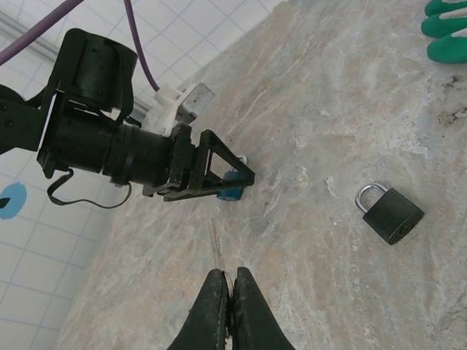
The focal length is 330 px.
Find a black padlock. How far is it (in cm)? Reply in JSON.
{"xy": [389, 214], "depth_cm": 23.0}
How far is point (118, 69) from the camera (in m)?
0.305
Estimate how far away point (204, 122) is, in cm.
58.6
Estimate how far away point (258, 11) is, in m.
0.631
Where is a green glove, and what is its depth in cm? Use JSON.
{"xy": [454, 26], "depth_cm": 24.9}
